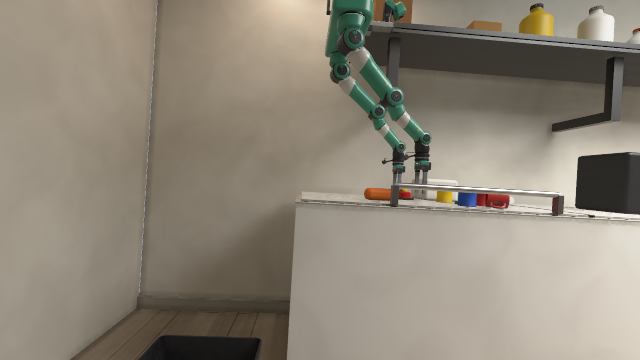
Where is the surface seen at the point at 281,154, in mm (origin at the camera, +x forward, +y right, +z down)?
(2217, -272, -180)

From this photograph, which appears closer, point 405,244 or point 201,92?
point 405,244

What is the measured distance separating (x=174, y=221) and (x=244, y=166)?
613 millimetres

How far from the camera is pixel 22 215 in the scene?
1215 mm

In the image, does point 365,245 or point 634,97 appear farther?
point 634,97

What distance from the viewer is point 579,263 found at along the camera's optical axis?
1345mm

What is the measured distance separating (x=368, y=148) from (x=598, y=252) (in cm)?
135.0

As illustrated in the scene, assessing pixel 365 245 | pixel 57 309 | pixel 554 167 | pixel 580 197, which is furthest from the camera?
pixel 554 167

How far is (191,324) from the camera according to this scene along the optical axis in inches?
76.91

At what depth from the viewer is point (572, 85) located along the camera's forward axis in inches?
92.09

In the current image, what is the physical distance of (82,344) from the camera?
160.8 centimetres

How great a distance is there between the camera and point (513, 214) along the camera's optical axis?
1323mm

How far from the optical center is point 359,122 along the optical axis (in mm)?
2248

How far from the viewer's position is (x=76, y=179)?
1494 mm

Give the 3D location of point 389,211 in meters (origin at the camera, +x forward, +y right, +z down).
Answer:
(1.298, 0.287, 0.130)

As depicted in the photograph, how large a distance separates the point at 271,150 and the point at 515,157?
5.856 ft

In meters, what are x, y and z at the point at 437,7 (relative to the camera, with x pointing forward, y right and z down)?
(2.280, 0.852, -1.251)

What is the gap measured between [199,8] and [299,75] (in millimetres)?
828

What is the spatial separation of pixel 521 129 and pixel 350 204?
1766mm

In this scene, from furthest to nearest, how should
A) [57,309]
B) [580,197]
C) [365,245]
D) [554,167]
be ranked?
[554,167] > [580,197] > [57,309] > [365,245]

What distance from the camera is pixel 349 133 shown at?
224.4cm

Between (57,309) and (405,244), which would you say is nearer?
(405,244)

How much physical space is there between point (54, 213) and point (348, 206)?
1280 millimetres
